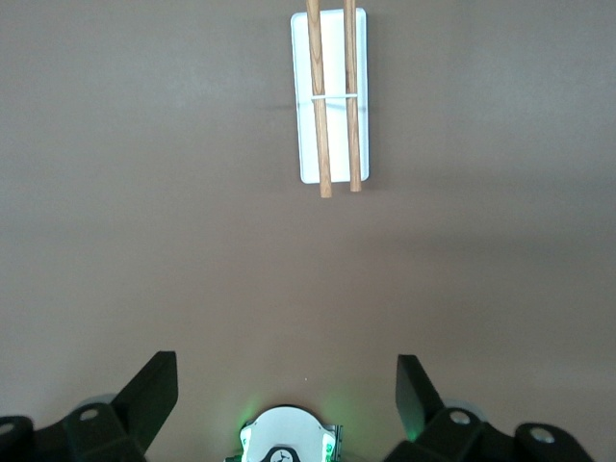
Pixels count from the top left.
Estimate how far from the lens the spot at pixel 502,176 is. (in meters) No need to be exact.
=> 0.58 meters
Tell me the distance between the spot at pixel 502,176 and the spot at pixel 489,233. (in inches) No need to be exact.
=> 4 inches
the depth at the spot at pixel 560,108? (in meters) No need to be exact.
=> 0.54 meters
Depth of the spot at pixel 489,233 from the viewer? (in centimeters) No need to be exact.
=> 60 centimeters
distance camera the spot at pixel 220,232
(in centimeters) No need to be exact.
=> 62 centimeters
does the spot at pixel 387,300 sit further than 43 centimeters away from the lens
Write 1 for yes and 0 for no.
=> 1
